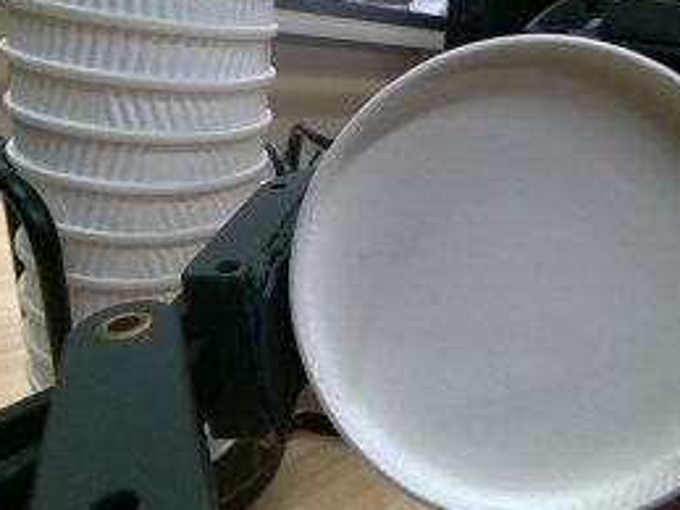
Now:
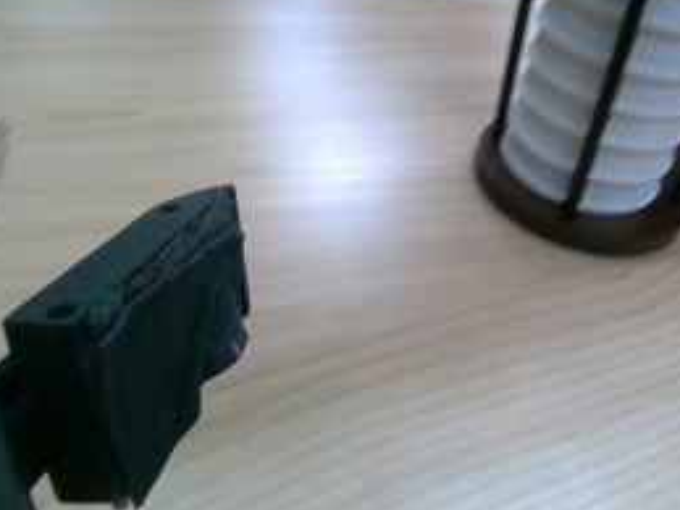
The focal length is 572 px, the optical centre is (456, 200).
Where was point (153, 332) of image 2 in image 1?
on the gripper
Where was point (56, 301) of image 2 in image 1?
on the gripper
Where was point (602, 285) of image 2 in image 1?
out of view
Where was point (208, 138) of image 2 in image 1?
out of view
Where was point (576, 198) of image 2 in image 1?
hidden
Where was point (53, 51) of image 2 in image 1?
out of view
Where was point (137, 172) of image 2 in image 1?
out of view
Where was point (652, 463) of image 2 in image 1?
out of view
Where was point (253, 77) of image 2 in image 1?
out of view
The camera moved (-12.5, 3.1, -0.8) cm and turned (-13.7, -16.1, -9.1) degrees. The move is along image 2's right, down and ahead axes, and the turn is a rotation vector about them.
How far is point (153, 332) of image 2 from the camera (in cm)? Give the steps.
Same point in image 1: it moves with the camera, so can't triangulate
Estimated depth ≈ 6.7 cm
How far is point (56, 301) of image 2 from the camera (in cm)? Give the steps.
Same point in image 1: it moves with the camera, so can't triangulate
Estimated depth ≈ 5.9 cm
